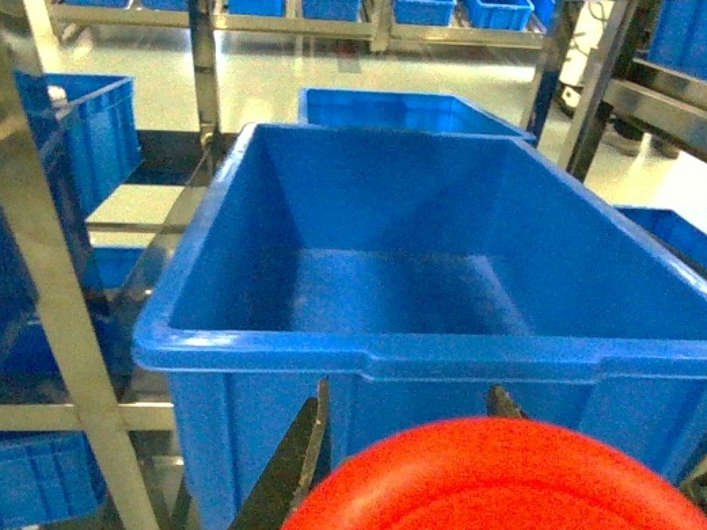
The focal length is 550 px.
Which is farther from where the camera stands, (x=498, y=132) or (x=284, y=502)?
(x=498, y=132)

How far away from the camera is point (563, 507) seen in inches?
2.70

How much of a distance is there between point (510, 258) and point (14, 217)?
534 millimetres

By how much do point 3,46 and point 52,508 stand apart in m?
0.720

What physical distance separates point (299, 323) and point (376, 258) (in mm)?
183

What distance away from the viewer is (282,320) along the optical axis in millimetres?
609

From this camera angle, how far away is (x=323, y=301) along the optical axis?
65.0 cm

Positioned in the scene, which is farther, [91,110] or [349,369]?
[91,110]

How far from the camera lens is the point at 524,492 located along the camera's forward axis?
0.251 ft

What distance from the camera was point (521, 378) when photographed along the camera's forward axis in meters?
0.274

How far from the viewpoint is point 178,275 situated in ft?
1.078

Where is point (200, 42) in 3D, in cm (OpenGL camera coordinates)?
(-26.4, 38.4, -97.3)

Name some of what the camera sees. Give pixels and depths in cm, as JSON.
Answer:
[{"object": "red button cap", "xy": [509, 522], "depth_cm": 7.7}]

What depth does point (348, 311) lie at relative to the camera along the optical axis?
636 mm

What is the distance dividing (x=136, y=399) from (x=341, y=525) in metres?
0.461

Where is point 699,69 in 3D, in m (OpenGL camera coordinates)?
(0.613, 0.346, -0.980)

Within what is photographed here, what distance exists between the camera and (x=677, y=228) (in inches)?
54.73

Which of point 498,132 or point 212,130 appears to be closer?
point 498,132
